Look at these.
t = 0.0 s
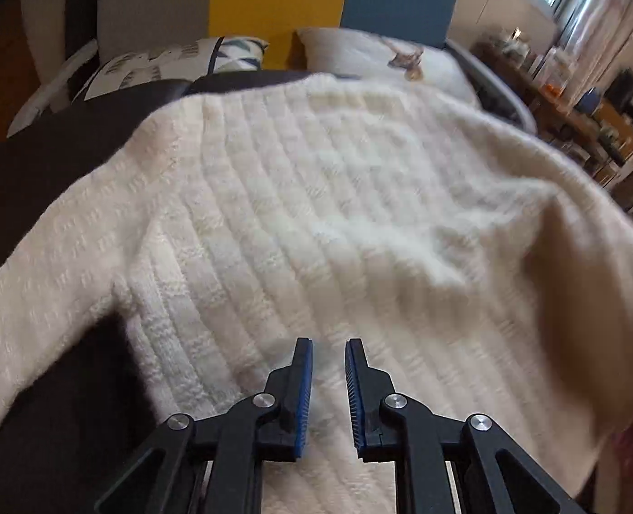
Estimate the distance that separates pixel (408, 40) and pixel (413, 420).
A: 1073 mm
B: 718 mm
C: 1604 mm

A

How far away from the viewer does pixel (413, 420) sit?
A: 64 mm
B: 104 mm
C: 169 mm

A

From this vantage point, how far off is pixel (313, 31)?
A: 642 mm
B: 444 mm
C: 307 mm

A

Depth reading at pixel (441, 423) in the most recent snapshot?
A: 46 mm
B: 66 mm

B

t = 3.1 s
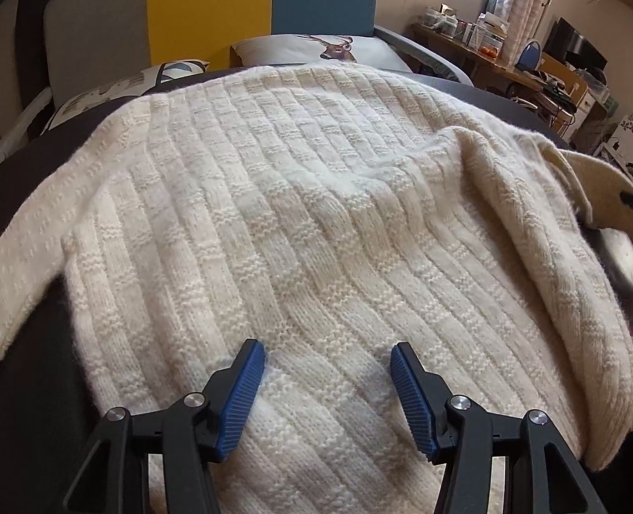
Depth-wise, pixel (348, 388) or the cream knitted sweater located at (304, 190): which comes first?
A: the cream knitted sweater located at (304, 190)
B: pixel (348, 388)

B

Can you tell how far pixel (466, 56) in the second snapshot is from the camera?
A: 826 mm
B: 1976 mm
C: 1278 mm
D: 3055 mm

A

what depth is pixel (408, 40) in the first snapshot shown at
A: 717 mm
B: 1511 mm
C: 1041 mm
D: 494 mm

A

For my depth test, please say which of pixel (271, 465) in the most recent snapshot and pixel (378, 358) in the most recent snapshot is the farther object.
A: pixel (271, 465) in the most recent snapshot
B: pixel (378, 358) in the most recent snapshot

B

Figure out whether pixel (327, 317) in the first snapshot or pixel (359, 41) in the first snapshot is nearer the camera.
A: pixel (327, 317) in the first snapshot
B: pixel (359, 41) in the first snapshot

A

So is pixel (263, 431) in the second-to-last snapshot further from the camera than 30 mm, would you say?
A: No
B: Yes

B

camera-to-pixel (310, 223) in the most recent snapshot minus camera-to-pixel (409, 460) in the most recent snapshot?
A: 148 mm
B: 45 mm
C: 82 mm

B

